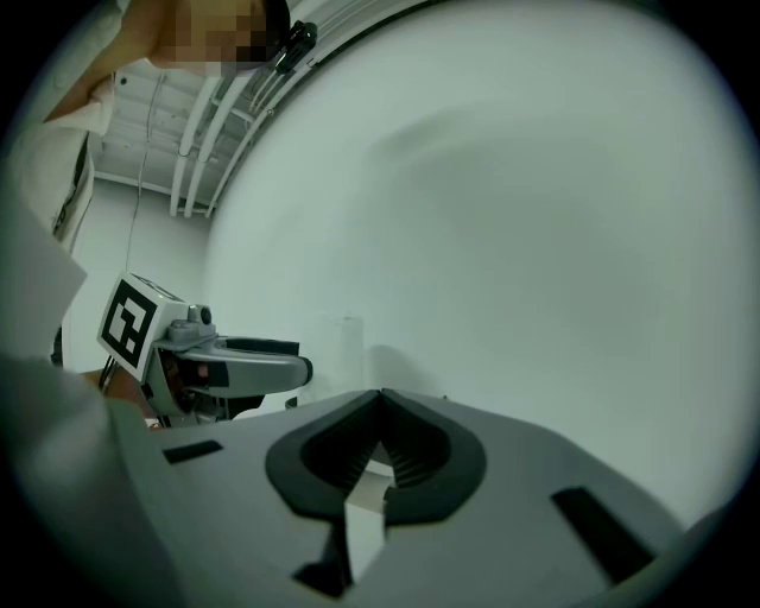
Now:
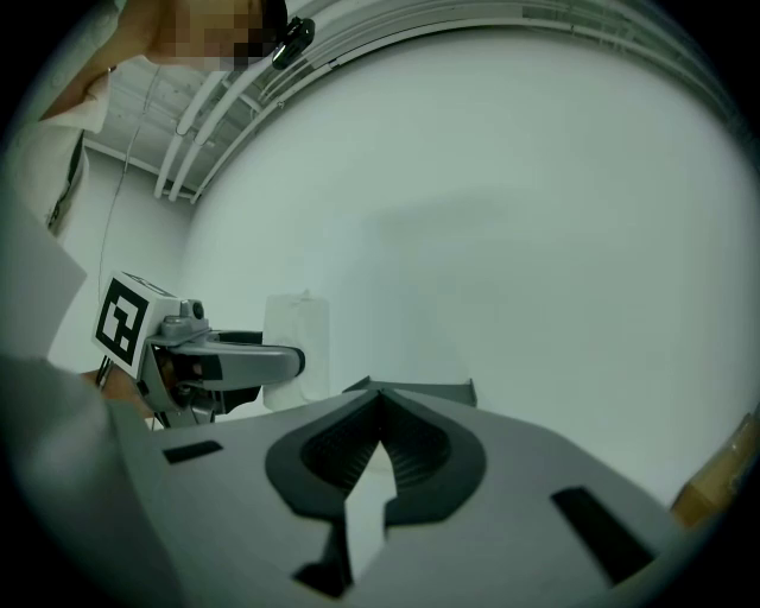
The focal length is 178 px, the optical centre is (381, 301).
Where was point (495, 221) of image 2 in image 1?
[473, 179]
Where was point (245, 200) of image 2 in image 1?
[243, 208]
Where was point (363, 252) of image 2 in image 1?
[327, 244]
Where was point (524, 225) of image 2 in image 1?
[513, 177]
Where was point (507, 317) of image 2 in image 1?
[496, 310]
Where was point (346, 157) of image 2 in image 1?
[318, 149]
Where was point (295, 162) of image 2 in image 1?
[279, 164]
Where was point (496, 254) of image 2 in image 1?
[476, 222]
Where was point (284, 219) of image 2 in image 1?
[269, 222]
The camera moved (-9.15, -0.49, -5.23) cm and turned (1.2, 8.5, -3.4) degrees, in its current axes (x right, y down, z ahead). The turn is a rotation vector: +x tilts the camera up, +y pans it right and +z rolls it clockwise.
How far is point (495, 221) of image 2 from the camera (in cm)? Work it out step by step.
In image 1: (473, 179)
Lens distortion: too large to triangulate
Estimated depth ≈ 23.6 cm
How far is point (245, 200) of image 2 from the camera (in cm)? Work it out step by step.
In image 1: (243, 208)
Lens distortion: too large to triangulate
Estimated depth ≈ 58.7 cm
